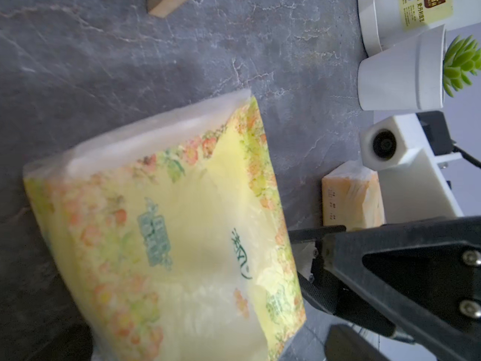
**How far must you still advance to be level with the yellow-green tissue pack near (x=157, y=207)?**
about 0.6 centimetres

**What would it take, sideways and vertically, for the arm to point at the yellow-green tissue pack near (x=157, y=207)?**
1.5 centimetres left / 5.0 centimetres up

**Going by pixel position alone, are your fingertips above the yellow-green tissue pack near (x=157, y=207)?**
no

